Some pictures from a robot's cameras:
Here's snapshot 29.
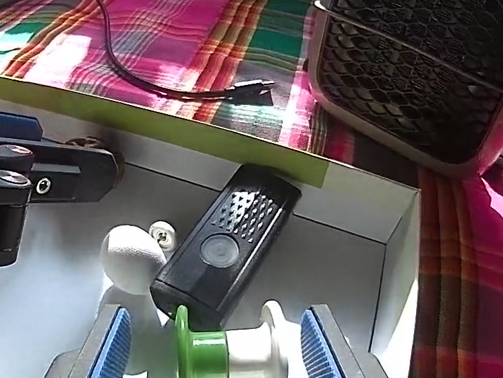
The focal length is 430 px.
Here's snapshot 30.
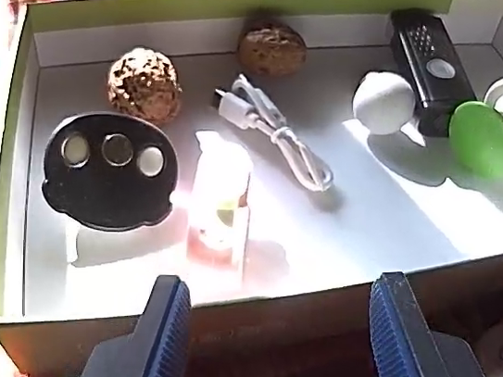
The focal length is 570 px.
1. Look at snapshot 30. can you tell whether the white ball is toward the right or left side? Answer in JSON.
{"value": "right"}
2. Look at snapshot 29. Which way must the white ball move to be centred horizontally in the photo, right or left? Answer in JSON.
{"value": "right"}
